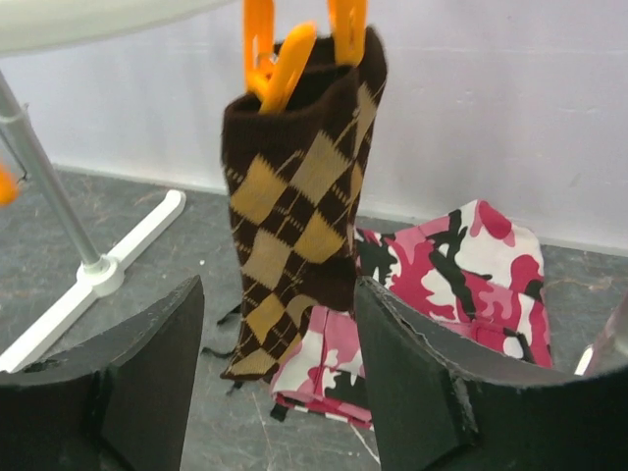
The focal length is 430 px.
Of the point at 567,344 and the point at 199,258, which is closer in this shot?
the point at 567,344

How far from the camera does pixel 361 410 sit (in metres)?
0.39

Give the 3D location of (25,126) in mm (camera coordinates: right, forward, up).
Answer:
(-290, 404, 110)

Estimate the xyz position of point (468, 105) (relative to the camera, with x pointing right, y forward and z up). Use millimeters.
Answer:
(183, 519, 155)

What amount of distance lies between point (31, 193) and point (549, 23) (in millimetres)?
836

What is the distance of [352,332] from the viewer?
457 millimetres

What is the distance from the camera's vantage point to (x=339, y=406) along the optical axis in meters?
0.39

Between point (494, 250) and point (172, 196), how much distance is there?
47.6cm

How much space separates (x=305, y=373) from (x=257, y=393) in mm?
76

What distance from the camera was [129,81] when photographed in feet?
2.13

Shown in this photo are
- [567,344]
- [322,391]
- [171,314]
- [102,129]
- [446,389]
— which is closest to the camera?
[446,389]

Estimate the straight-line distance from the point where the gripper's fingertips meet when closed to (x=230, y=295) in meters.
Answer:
0.41

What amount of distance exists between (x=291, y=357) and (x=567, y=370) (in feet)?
0.92

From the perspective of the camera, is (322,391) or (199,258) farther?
(199,258)

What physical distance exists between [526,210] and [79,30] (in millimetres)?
563

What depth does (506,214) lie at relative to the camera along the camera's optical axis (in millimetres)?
599

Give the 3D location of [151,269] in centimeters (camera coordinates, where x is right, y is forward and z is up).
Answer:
(-23.2, 59.0, -4.8)

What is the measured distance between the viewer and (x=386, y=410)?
0.10m

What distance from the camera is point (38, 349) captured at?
48.7cm

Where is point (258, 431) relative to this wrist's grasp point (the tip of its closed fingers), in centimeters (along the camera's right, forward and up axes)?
(-4.3, 26.8, -17.8)

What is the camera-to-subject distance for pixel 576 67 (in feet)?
1.51

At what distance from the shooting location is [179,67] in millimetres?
606

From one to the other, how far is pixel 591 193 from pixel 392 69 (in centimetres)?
28.9

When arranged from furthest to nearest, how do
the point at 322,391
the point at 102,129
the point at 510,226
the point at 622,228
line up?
the point at 102,129
the point at 622,228
the point at 510,226
the point at 322,391

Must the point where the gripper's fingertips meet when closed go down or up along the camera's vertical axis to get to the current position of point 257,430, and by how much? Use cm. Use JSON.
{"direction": "down", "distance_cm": 17.7}

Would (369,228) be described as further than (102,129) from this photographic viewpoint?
No

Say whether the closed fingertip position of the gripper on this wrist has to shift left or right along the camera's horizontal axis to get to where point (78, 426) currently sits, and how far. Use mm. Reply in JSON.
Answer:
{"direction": "left", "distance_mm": 20}
